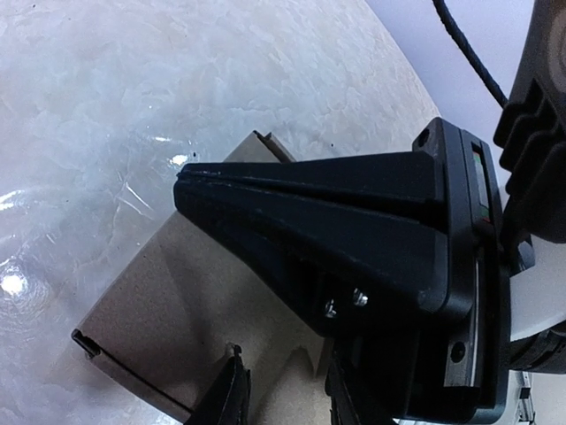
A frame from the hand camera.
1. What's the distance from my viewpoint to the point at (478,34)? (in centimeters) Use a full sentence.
From the lens, the point at (478,34) is about 40.2 cm away.
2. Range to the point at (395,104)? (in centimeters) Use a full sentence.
The point at (395,104) appears at a camera distance of 36.4 cm.
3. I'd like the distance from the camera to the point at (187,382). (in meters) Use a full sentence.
In camera coordinates, the point at (187,382) has a depth of 0.090 m.
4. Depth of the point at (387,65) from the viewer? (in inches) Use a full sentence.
The z-distance from the camera to the point at (387,65) is 15.4 in.
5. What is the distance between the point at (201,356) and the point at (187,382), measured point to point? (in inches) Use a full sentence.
A straight line from the point at (201,356) to the point at (187,382) would be 0.4 in long.
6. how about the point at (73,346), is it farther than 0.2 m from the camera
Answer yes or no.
No.
